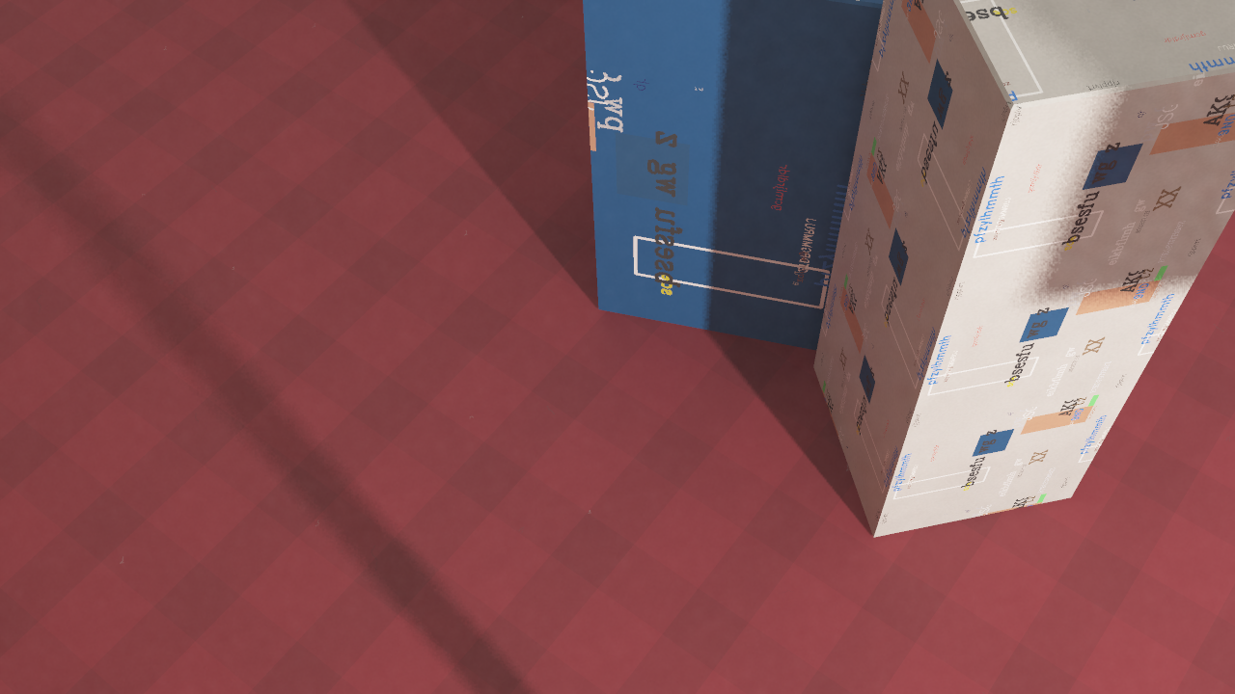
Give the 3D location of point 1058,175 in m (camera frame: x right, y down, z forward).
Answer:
(0.099, -0.039, 0.298)

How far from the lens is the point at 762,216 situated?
0.431 metres

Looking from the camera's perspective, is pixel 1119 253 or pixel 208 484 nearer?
pixel 1119 253

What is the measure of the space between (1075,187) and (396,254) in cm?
28.5

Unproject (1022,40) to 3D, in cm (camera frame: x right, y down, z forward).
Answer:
(8.7, -6.6, 28.6)

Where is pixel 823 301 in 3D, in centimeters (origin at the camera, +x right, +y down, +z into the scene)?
(7.2, -1.6, 46.0)

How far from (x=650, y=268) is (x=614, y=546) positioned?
99mm

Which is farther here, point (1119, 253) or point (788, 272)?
point (788, 272)

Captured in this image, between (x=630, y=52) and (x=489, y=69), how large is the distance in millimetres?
197

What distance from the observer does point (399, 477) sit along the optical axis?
1.508 ft

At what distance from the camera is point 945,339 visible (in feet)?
1.137

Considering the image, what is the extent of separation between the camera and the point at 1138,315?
1.172 feet

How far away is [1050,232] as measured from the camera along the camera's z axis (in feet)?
1.037

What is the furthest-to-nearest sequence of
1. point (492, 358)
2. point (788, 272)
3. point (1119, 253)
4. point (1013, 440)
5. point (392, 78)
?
point (392, 78)
point (492, 358)
point (788, 272)
point (1013, 440)
point (1119, 253)

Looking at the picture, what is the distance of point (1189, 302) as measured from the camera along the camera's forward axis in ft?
1.625

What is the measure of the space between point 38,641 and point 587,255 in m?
0.235

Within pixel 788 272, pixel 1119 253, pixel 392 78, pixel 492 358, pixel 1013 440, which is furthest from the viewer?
pixel 392 78

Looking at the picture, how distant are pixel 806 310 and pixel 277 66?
0.263m

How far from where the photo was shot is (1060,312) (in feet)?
1.140

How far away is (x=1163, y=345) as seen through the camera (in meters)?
0.485

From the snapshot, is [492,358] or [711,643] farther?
[492,358]

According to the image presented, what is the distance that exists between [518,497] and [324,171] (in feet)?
0.567

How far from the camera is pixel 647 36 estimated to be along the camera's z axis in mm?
379
